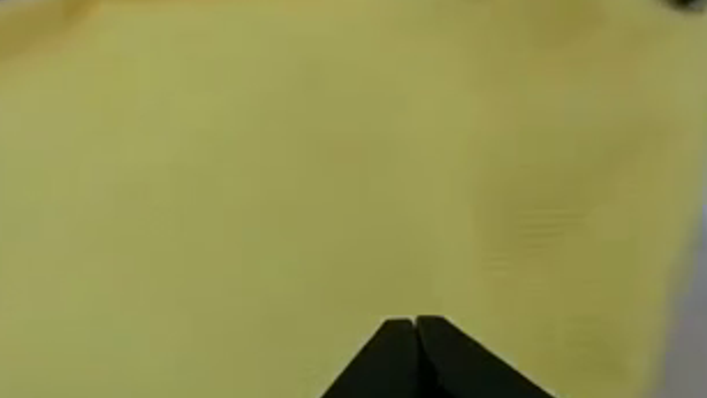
Prompt: Which would the camera see as farther away: the spot at (196, 300) or the spot at (291, 162)?
Response: The spot at (291, 162).

Prompt: From this vantage point, how far off is the spot at (392, 217)? (Unit: centimeters)
Response: 19.7 centimeters.

Prompt: Estimate the distance from the camera to the spot at (593, 293). (Unit: centimeters)
Response: 20.5 centimeters.

Prompt: Let me know whether the spot at (480, 19) is farther from the camera than 40 centimeters.
Response: No.

Prompt: Please give distance of the spot at (291, 162) from the spot at (480, 19). (Unit: centimeters)
Response: 11.1 centimeters.

Prompt: Need depth of the spot at (35, 279) from the camera. (Unit: centimeters)
Response: 15.3 centimeters.

